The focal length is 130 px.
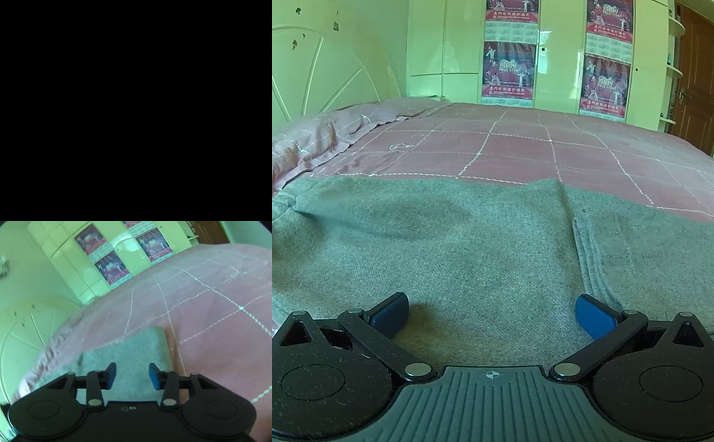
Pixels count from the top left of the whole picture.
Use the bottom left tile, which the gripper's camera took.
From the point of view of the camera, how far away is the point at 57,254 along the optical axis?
4.985 ft

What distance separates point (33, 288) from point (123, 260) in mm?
1362

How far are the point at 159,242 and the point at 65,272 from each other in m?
1.598

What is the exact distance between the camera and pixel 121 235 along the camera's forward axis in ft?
4.720

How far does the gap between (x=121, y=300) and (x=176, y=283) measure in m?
0.373

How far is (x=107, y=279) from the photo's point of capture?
6.127 ft

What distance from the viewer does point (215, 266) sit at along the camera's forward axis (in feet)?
1.245

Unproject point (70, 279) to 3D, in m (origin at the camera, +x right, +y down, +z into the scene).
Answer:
(-1.080, -0.992, 1.832)

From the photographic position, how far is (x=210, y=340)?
0.611 feet

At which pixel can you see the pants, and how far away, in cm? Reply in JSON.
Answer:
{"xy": [136, 350], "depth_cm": 25.6}

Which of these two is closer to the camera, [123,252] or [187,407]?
[187,407]

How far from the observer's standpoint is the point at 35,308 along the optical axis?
1.143 meters

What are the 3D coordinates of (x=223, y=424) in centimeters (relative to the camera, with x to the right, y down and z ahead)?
(3.9, 3.8, 3.5)

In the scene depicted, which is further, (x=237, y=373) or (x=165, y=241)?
(x=165, y=241)

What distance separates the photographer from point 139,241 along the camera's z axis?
4.895 ft

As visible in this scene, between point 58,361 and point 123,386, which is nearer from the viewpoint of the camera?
point 123,386

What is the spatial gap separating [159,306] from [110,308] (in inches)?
17.26

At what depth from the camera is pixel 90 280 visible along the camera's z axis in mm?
1874
